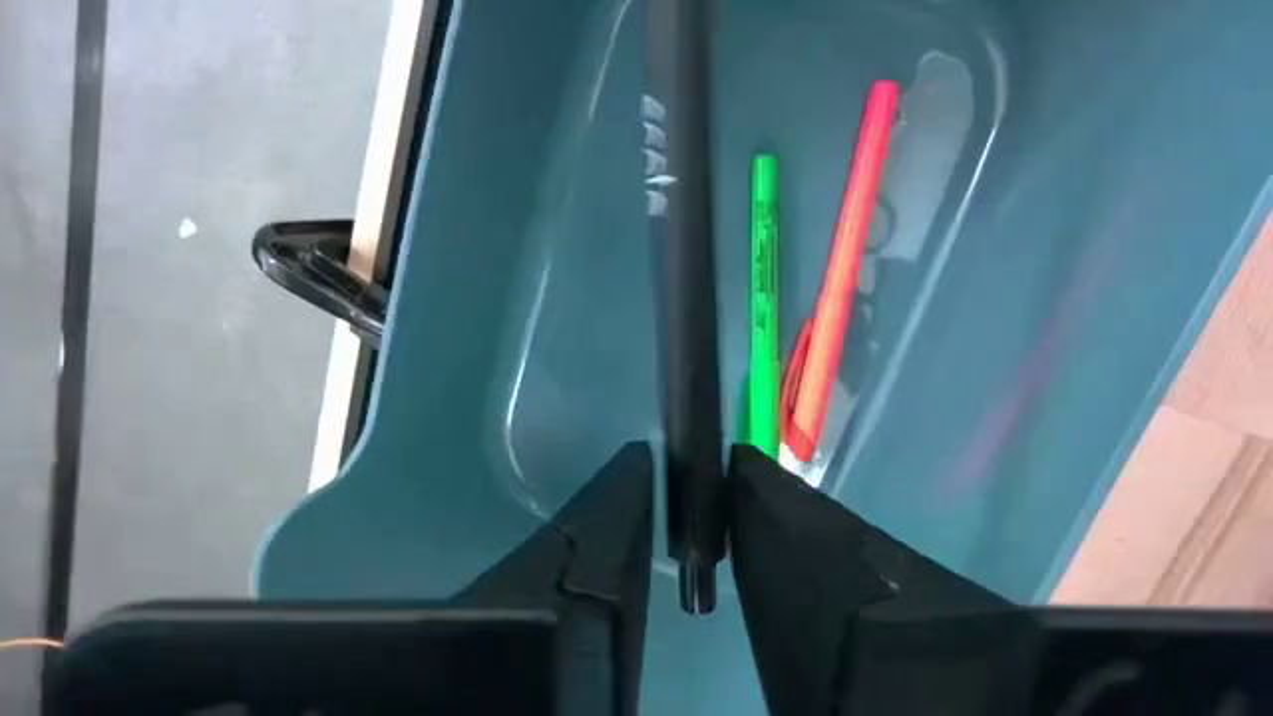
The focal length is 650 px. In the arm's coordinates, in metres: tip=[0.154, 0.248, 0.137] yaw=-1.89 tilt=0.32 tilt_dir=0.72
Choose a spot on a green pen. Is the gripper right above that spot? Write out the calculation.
Green pen: at (762, 299)
Going straight down, the gripper lands at: (700, 475)
Offset right in the image ≈ -0.005 m, after correcting for the viewing angle (in raw pixels, the point is right of the landing spot)
Offset up in the image ≈ 0.017 m
Image right, in the arm's axes = (cos(yaw), sin(yaw)) = (cos(-1.89), sin(-1.89)) = (-0.314, -0.949)
Image up, in the arm's axes = (-sin(yaw), cos(yaw)) = (0.949, -0.314)
Move = offset right · image right + offset up · image up = -0.005 · (-0.314, -0.949) + 0.017 · (0.949, -0.314) = (0.018, -0.001) m
Target = tip + move = (0.154, 0.248) + (0.018, -0.001) = (0.172, 0.247) m
Length of the move = √(0.018² + (-0.001)²) = 0.018 m
Lined up (within 0.02 m)? 0.018 < 0.02, so yes
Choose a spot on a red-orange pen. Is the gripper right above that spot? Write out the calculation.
Red-orange pen: at (846, 251)
Going straight down, the gripper lands at: (700, 475)
Offset right in the image ≈ 0.025 m
Offset up in the image ≈ 0.036 m
Image right, in the arm's axes = (cos(yaw), sin(yaw)) = (cos(-1.89), sin(-1.89)) = (-0.314, -0.949)
Image up, in the arm's axes = (-sin(yaw), cos(yaw)) = (0.949, -0.314)
Move = offset right · image right + offset up · image up = 0.025 · (-0.314, -0.949) + 0.036 · (0.949, -0.314) = (0.026, -0.035) m
Target = tip + move = (0.154, 0.248) + (0.026, -0.035) = (0.180, 0.213) m
Length of the move = √(0.026² + (-0.035)²) = 0.044 m
Lined up (within 0.02 m)? 0.044 ≥ 0.02, so no
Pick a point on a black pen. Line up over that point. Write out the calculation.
Black pen: at (683, 299)
Going straight down, the gripper lands at: (700, 475)
Offset right in the image ≈ -0.002 m
Offset up in the image ≈ 0.031 m
Image right, in the arm's axes = (cos(yaw), sin(yaw)) = (cos(-1.89), sin(-1.89)) = (-0.314, -0.949)
Image up, in the arm's axes = (-sin(yaw), cos(yaw)) = (0.949, -0.314)
Move = offset right · image right + offset up · image up = -0.002 · (-0.314, -0.949) + 0.031 · (0.949, -0.314) = (0.030, -0.008) m
Target = tip + move = (0.154, 0.248) + (0.030, -0.008) = (0.184, 0.240) m
Length of the move = √(0.030² + (-0.008)²) = 0.031 m
Lined up already (within 0.02 m)? 0.031 ≥ 0.02, so no
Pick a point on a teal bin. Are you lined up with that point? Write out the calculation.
Teal bin: at (498, 317)
Going straight down, the gripper lands at: (700, 475)
Offset right in the image ≈ -0.109 m
Offset up in the image ≈ 0.009 m
Image right, in the arm's axes = (cos(yaw), sin(yaw)) = (cos(-1.89), sin(-1.89)) = (-0.314, -0.949)
Image up, in the arm's axes = (-sin(yaw), cos(yaw)) = (0.949, -0.314)
Move = offset right · image right + offset up · image up = -0.109 · (-0.314, -0.949) + 0.009 · (0.949, -0.314) = (0.043, 0.101) m
Target = tip + move = (0.154, 0.248) + (0.043, 0.101) = (0.197, 0.349) m
Length of the move = √(0.043² + 0.101²) = 0.110 m
Lined up (within 0.02 m)? 0.110 ≥ 0.02, so no
